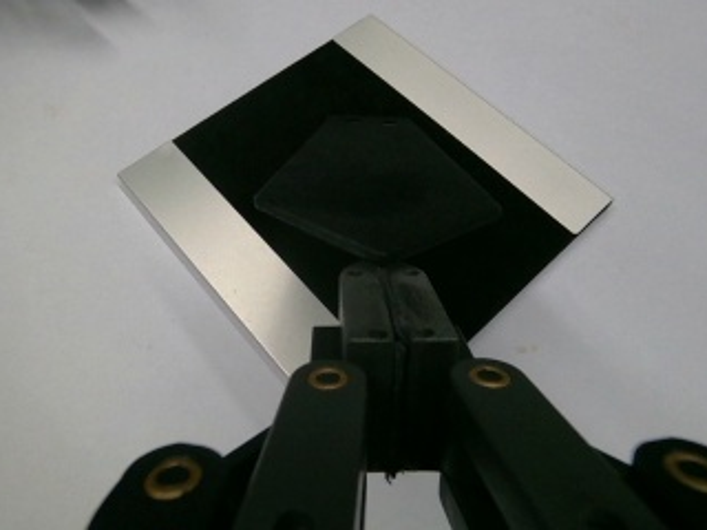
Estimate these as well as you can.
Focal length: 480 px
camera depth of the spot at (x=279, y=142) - 224 millimeters
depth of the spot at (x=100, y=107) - 231 millimeters
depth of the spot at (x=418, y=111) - 238 millimeters
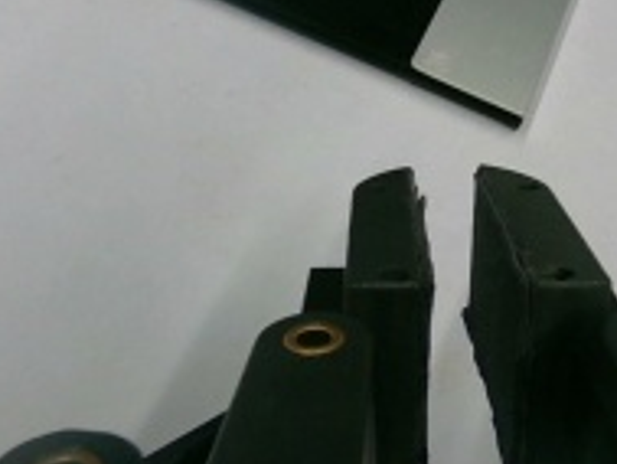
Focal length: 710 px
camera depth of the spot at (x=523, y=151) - 161 millimeters
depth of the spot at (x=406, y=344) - 80 millimeters
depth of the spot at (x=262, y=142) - 158 millimeters
